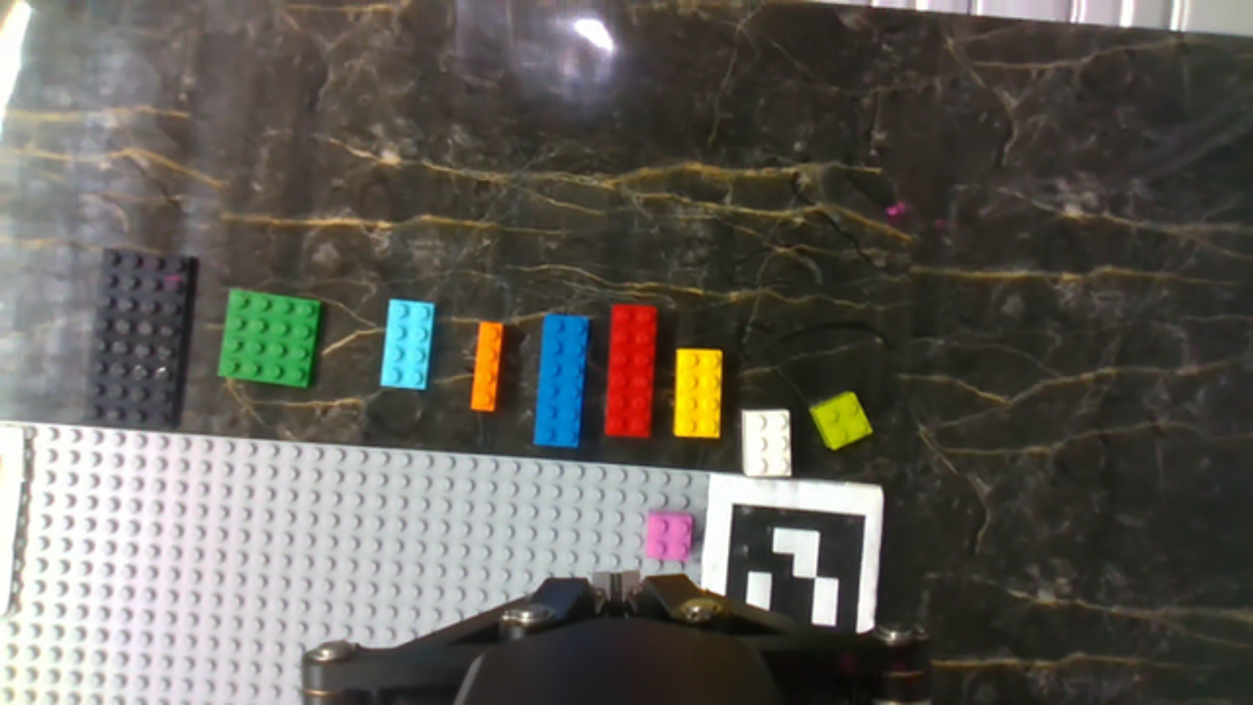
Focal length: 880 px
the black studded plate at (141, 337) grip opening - 1.3in
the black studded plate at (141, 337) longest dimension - 2.5in
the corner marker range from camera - 13.0in
